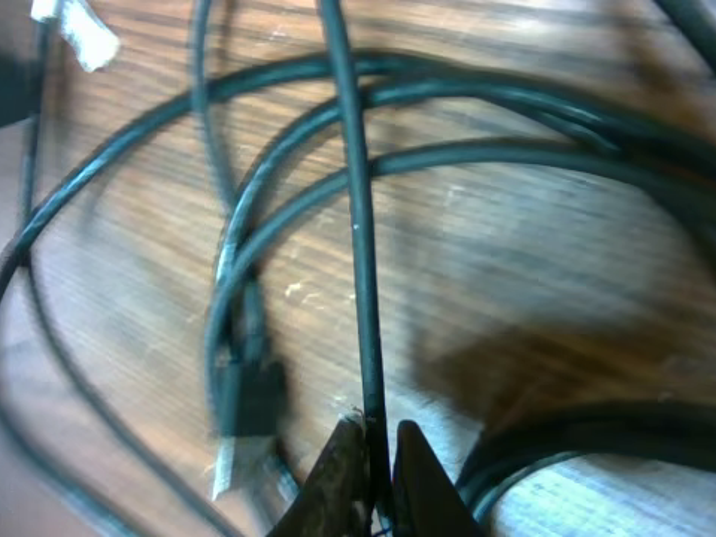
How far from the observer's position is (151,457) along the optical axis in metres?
0.170

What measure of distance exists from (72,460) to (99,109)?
0.142m

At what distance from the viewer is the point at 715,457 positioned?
7.4 centimetres

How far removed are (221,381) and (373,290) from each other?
0.165ft

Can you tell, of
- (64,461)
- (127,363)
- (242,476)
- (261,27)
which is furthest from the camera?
(64,461)

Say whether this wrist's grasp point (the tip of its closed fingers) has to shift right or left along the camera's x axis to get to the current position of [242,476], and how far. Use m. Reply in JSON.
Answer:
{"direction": "left", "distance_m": 0.036}

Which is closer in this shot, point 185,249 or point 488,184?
point 488,184

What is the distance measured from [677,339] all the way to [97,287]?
0.162m

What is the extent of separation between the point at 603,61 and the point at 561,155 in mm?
16

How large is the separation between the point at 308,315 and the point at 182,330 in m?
0.048

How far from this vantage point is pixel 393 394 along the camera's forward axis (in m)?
0.110

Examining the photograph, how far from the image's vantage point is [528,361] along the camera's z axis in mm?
92

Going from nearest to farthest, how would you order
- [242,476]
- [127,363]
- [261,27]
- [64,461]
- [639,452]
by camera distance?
[639,452], [261,27], [242,476], [127,363], [64,461]

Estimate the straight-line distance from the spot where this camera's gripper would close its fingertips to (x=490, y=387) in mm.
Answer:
23

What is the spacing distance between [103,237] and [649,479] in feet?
0.515

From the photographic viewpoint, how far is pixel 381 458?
0.087 meters

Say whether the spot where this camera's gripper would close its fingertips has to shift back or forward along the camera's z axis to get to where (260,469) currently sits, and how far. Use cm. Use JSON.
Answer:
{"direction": "forward", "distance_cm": 3.9}

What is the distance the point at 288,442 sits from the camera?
0.433 ft

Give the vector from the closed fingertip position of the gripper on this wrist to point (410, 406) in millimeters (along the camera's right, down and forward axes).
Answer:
(6, -3, 14)

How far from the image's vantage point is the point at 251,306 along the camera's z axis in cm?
12.5

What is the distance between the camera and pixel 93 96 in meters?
0.142

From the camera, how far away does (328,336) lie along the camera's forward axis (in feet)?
0.382

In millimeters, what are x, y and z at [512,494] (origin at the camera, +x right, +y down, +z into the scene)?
(33, 48, 100)

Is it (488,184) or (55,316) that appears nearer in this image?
(488,184)

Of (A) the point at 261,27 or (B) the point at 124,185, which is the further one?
(B) the point at 124,185

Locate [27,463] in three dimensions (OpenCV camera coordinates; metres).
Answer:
(-0.146, 0.087, 0.224)

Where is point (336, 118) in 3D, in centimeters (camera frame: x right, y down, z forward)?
(-0.4, -3.1, 10.1)
